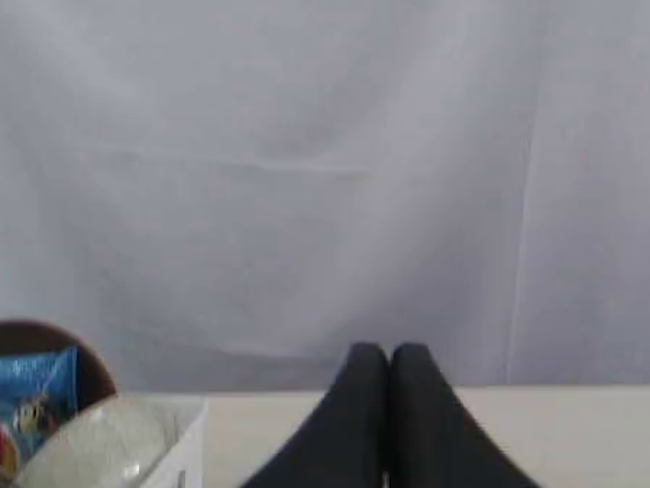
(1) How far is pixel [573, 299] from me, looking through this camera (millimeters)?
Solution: 779
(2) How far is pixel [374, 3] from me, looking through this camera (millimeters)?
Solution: 699
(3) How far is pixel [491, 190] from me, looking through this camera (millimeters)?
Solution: 749
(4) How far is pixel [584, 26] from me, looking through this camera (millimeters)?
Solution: 686
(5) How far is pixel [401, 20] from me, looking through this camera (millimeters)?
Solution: 702
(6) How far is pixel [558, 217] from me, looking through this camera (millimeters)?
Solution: 751
